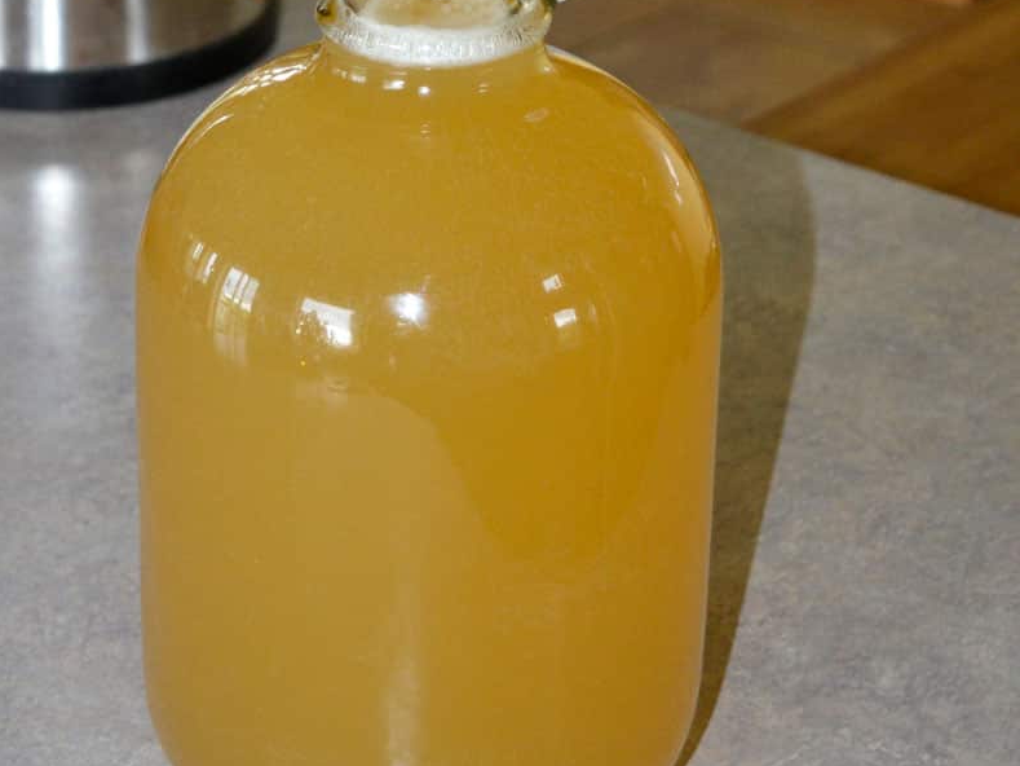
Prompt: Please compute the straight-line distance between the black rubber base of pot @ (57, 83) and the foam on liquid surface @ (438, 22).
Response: around 2.5 feet

